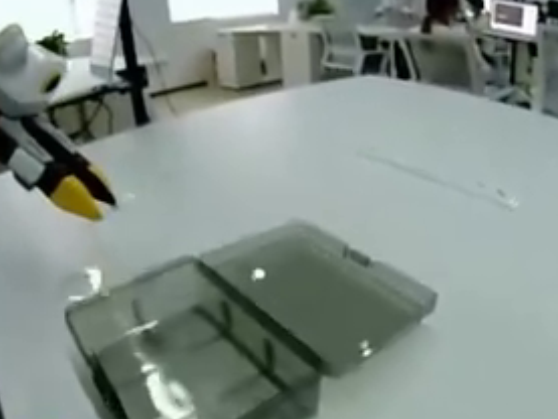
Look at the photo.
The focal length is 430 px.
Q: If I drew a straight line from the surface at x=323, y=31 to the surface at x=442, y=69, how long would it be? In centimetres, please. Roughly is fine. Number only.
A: 194
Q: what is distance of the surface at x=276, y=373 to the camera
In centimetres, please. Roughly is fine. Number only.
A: 27
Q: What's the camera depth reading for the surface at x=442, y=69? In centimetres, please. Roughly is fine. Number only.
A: 196
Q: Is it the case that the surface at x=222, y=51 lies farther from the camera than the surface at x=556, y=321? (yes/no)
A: Yes
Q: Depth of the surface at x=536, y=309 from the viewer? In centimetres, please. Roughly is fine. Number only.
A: 32
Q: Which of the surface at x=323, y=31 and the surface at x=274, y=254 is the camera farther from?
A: surface at x=323, y=31
